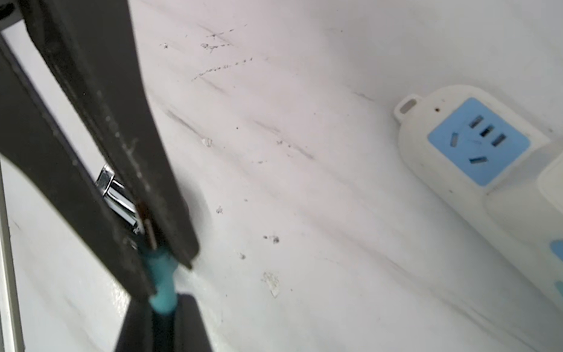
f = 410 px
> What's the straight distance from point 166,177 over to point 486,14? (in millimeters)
282 mm
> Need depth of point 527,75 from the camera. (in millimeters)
287 mm
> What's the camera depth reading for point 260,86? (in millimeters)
299 mm
